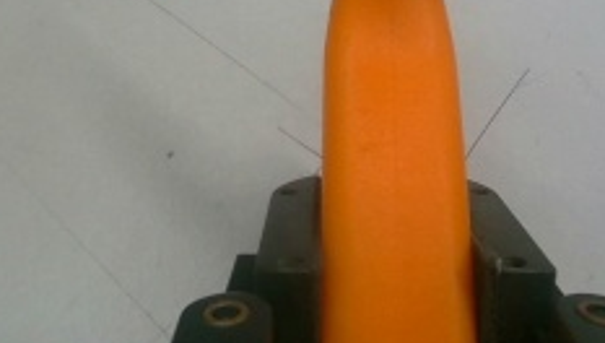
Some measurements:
<question>Am I right that pixel (177, 237) is closer to the camera than pixel (118, 29), or not?
Options: Yes | No</question>
<answer>Yes</answer>
<question>What's the distance to pixel (471, 154) from the camera position?
Options: 8in | 13in</question>
<answer>8in</answer>
<question>Need the closer of pixel (107, 149) and pixel (460, 339) to the camera.
Options: pixel (460, 339) | pixel (107, 149)</question>
<answer>pixel (460, 339)</answer>
<question>Is pixel (131, 105) less than 4in away from where the picture was taken?
Options: No | Yes</question>
<answer>No</answer>
